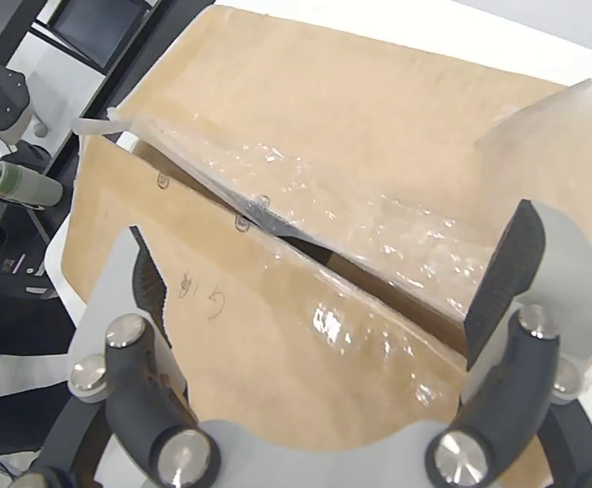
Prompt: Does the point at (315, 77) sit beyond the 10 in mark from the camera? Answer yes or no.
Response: no

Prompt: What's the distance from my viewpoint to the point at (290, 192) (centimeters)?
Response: roughly 18.9 cm

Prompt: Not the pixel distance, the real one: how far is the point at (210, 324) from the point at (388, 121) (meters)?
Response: roughly 0.140 m

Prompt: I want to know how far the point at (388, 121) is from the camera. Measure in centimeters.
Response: roughly 18.0 cm

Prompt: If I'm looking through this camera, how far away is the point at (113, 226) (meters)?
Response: roughly 0.259 m

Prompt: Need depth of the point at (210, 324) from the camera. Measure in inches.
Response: roughly 8.2 in

